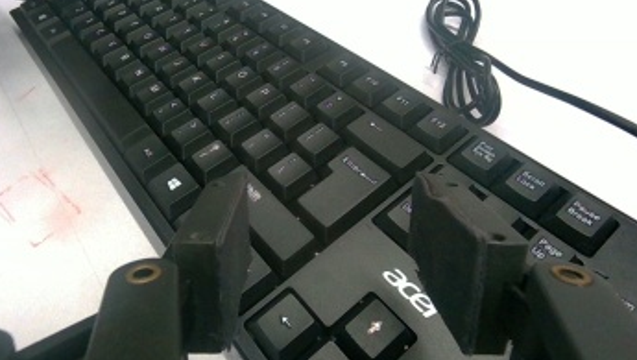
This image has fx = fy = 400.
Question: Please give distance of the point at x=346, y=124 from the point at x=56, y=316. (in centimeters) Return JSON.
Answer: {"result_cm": 13.7}

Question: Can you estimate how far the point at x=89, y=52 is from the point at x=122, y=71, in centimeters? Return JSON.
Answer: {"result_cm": 4.2}

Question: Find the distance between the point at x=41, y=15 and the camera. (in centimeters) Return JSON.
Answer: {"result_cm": 25.1}

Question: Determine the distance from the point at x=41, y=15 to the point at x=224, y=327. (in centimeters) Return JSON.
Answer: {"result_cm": 27.7}

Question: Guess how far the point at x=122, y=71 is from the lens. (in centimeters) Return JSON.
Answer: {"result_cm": 20.6}

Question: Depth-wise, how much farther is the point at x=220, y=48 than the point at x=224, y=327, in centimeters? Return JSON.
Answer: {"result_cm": 13.6}

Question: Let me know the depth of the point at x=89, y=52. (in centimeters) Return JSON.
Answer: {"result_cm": 22.7}

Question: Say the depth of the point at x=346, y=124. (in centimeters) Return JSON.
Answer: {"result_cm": 17.4}

